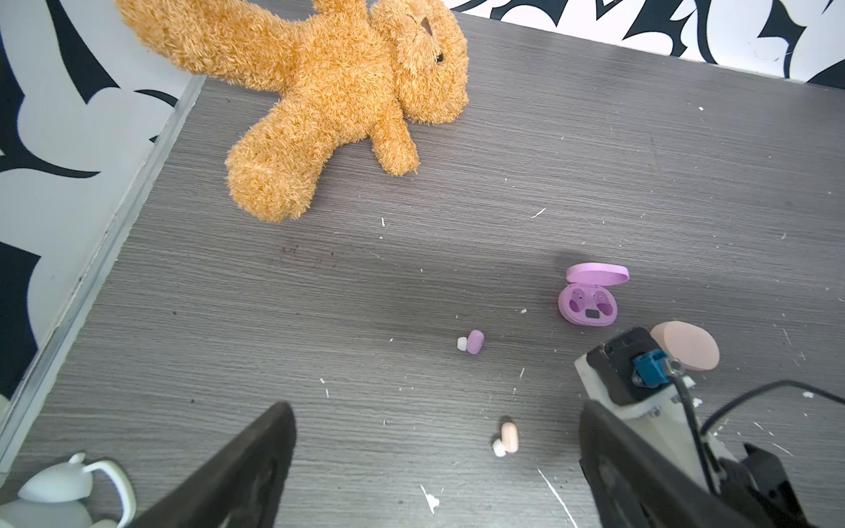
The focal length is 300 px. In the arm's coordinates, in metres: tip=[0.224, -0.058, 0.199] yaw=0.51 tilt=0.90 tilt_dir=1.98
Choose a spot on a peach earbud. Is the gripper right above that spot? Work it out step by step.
Peach earbud: pixel (507, 438)
Where the gripper would land: (405, 406)
Offset right in the image ≈ 0.089 m
Offset up in the image ≈ -0.026 m
Image right, in the arm's axes = (cos(yaw), sin(yaw)) = (cos(0.51), sin(0.51)) = (0.873, 0.488)
Image up, in the arm's axes = (-sin(yaw), cos(yaw)) = (-0.488, 0.873)
Move = offset right × image right + offset up × image up = 0.089 × (0.873, 0.488) + (-0.026) × (-0.488, 0.873) = (0.090, 0.021) m
Target = tip + move = (0.224, -0.058) + (0.090, 0.021) = (0.314, -0.037) m
Length of the move = √(0.090² + 0.021²) = 0.092 m
Lined up (within 0.02 m)? 0.092 ≥ 0.02, so no
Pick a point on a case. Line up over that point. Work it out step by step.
Case: pixel (590, 297)
Where the gripper would land: (405, 406)
Offset right in the image ≈ 0.190 m
Offset up in the image ≈ 0.093 m
Image right, in the arm's axes = (cos(yaw), sin(yaw)) = (cos(0.51), sin(0.51)) = (0.873, 0.488)
Image up, in the arm's axes = (-sin(yaw), cos(yaw)) = (-0.488, 0.873)
Move = offset right × image right + offset up × image up = 0.190 × (0.873, 0.488) + 0.093 × (-0.488, 0.873) = (0.120, 0.174) m
Target = tip + move = (0.224, -0.058) + (0.120, 0.174) = (0.344, 0.116) m
Length of the move = √(0.120² + 0.174²) = 0.211 m
Lined up before the move (within 0.02 m)? 0.211 ≥ 0.02, so no
